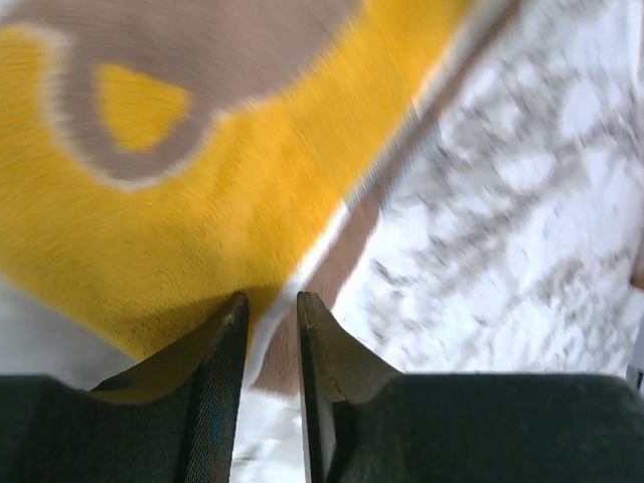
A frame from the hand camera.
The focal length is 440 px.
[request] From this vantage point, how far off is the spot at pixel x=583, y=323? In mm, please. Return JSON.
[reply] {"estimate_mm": 448}
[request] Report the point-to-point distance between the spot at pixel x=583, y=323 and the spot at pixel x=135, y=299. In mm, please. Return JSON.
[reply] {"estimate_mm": 461}
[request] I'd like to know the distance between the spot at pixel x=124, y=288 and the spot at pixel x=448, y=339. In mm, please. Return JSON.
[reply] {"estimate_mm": 209}
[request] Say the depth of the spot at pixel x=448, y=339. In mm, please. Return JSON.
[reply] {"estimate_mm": 269}
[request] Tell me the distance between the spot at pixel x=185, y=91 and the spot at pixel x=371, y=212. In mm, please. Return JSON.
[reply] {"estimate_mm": 101}
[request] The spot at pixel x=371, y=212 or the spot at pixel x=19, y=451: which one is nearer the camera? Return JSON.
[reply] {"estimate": "spot at pixel x=19, y=451"}
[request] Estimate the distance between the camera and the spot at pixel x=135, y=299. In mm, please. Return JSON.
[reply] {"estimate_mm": 113}
